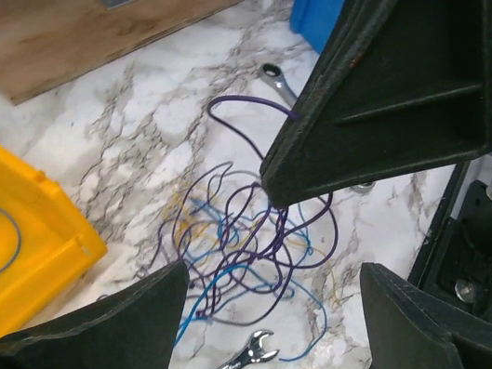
**left or right of the gripper, the yellow bin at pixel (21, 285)? Answer in JSON.**
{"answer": "left"}

**Along the gripper's pointing direction, how far is the fingertip plane from the yellow bin? [cm] Answer in JSON.**
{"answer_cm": 5.5}

**how much do we shift the wrist sideways to center the fingers on the steel wrench at pixel (253, 353)
[cm] Answer in JSON. Count right as positive.**
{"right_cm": -2.8}

**Along the direction of approach, how far does the steel wrench at pixel (253, 353) lie ahead of the tips? [cm] Answer in JSON.**
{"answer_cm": 4.3}

